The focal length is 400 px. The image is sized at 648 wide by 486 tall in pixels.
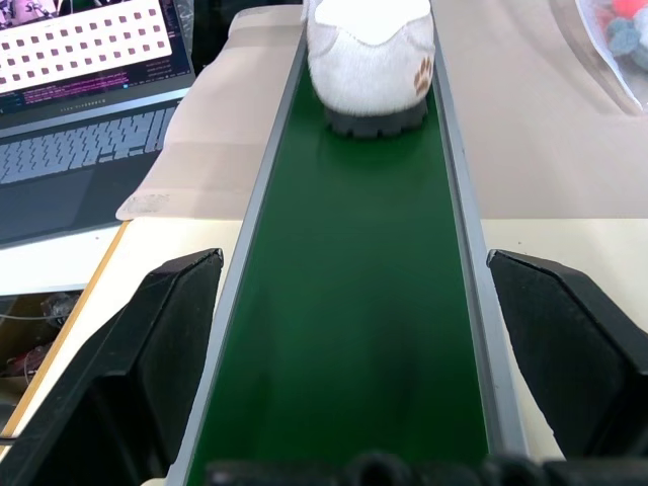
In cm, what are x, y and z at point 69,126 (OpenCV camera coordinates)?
(-32.4, -15.1, 50.6)

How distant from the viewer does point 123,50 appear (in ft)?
1.679

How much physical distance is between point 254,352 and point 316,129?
0.391 ft

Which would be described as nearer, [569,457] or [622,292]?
[569,457]

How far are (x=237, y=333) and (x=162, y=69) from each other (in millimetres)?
494

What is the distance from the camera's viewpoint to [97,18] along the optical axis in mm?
507

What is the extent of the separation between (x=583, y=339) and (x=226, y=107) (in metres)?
0.339

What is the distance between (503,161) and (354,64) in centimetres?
14.1

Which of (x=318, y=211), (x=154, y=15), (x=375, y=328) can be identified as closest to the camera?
(x=375, y=328)

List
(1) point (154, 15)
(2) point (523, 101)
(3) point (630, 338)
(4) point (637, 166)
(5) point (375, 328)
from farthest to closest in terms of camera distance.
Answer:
(1) point (154, 15) → (2) point (523, 101) → (4) point (637, 166) → (5) point (375, 328) → (3) point (630, 338)

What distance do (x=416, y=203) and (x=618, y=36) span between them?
278 millimetres

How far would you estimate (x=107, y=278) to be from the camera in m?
0.237

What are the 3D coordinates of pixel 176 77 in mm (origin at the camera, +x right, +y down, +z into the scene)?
(-190, -217, 517)

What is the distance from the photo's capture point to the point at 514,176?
0.847 ft

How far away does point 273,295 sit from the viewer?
143mm

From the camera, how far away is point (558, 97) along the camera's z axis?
0.307 meters

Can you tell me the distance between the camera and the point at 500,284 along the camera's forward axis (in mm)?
99

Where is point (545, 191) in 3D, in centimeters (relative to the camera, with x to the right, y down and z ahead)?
(13.8, -3.2, 24.6)

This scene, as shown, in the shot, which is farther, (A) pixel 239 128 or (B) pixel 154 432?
(A) pixel 239 128

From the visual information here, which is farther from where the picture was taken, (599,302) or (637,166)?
(637,166)

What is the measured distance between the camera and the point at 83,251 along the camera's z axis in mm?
368

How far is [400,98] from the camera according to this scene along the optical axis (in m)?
0.193

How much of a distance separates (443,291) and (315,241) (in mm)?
51
